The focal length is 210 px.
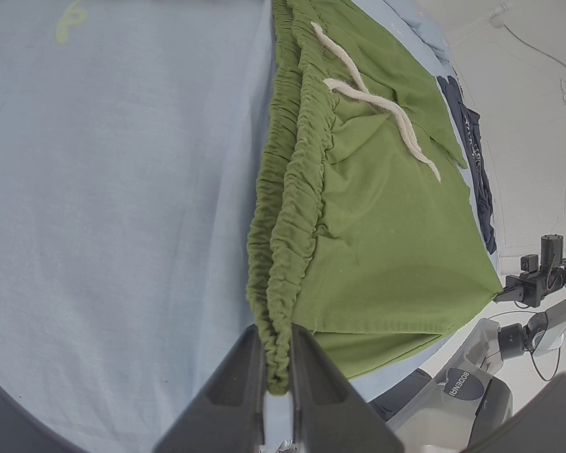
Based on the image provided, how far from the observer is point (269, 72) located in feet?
0.416

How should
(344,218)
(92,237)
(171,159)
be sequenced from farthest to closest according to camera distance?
1. (344,218)
2. (171,159)
3. (92,237)

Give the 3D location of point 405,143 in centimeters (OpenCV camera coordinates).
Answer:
(12.1, -8.0, 17.8)

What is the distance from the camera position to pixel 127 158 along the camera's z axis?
0.264 feet

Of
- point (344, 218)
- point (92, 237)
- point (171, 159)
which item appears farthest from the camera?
point (344, 218)

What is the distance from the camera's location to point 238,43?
0.382 ft

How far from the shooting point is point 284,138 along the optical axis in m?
0.107

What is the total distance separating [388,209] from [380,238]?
0.026 m

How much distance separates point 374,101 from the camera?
0.470ft

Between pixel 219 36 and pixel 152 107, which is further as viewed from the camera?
pixel 219 36

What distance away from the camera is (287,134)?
108 mm

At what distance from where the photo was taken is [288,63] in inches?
4.67

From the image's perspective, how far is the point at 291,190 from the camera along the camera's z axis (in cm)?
9.5

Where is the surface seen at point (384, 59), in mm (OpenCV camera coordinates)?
(108, -171, 165)

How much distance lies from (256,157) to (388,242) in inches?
4.57

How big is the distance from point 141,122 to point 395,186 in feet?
0.597

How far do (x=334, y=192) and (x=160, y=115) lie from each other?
4.14 inches

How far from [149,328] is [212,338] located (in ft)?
0.098

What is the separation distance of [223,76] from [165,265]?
0.116m

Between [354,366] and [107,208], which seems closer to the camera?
[107,208]

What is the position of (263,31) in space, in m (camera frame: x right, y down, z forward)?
(-0.015, -0.156, 0.126)

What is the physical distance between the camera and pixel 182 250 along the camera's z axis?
9.1 cm

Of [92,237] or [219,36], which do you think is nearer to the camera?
[92,237]
